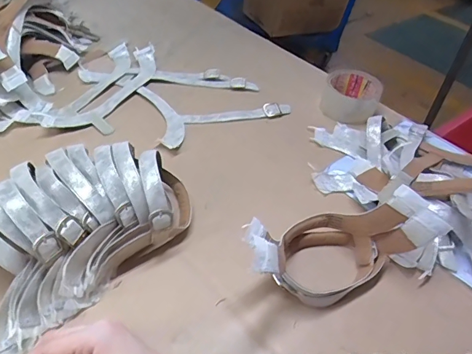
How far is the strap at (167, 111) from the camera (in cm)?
67.1
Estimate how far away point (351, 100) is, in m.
0.66
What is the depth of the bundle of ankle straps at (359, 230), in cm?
42.9
